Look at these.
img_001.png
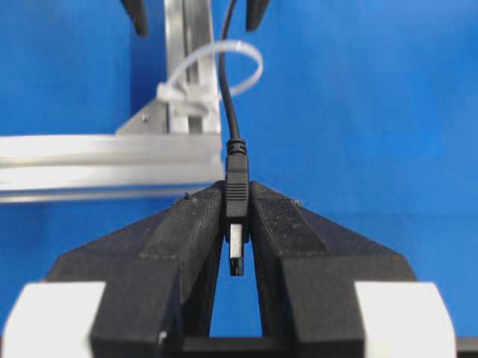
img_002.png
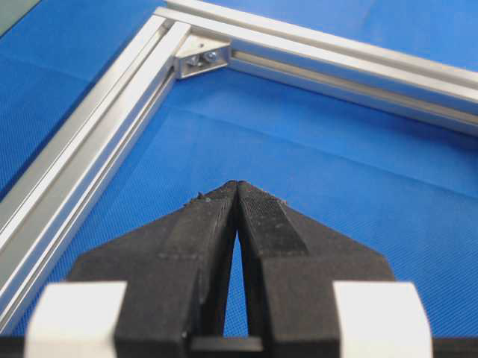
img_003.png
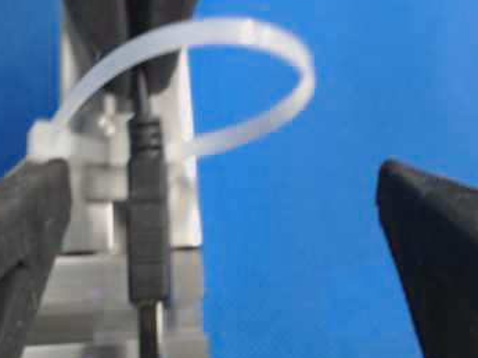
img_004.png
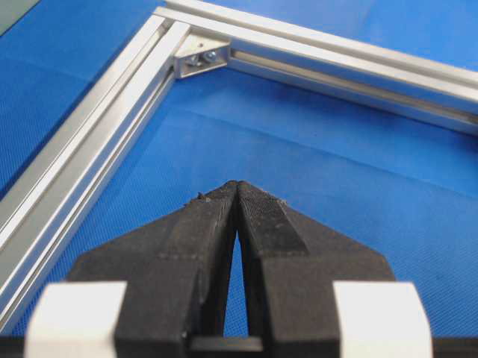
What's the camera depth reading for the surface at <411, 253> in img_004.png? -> roughly 25.7 centimeters
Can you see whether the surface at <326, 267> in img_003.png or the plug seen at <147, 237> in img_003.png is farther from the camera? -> the surface at <326, 267> in img_003.png
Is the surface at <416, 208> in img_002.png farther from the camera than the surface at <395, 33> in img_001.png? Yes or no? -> no
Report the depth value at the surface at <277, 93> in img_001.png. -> roughly 32.1 centimeters
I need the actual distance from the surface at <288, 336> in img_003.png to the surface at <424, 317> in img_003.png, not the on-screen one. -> roughly 8.2 centimeters
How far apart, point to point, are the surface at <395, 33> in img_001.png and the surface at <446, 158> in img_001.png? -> roughly 10.5 centimeters
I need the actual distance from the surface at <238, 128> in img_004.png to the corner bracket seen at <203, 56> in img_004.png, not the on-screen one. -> roughly 6.7 centimeters
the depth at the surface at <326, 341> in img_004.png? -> roughly 6.2 centimeters
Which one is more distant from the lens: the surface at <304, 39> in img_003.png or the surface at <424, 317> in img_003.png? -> the surface at <304, 39> in img_003.png
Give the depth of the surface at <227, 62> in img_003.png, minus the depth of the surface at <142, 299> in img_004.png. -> 17.4 centimeters
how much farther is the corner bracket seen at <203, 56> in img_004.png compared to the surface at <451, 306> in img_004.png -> roughly 9.9 centimeters
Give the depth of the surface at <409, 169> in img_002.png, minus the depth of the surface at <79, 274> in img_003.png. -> 11.2 centimeters
